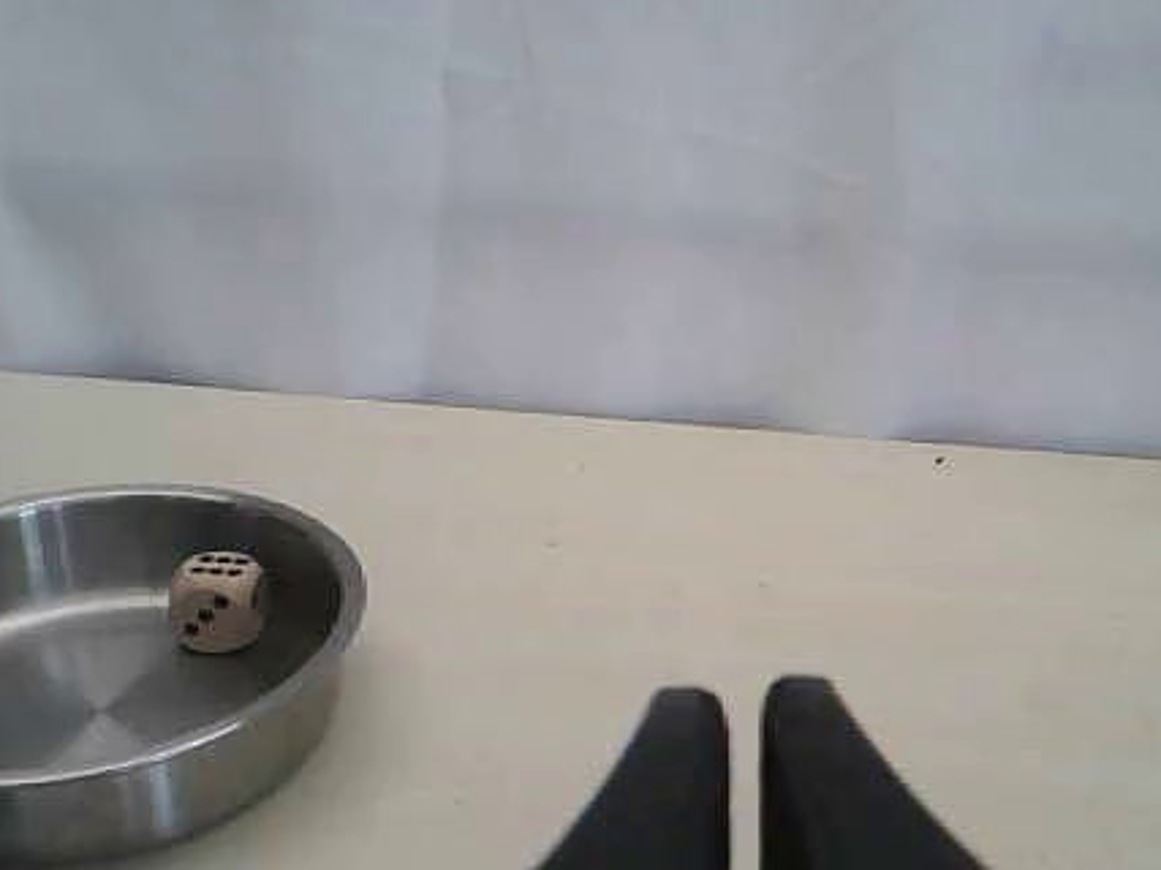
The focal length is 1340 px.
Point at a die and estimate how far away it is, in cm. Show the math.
Location: (218, 588)
Edge pixels: (217, 553), (217, 653)
Size in pixels = 653 − 553 = 100 px
Actual size ≈ 3.7 cm
Distance from the camera = focal length × actual size ÷ size in pixels = 1340 × 3.7 ÷ 100 = 49.6 cm
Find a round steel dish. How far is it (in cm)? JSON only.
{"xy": [20, 713], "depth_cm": 46.1}
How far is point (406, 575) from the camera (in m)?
0.566
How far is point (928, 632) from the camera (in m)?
0.555
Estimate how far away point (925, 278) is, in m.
0.686
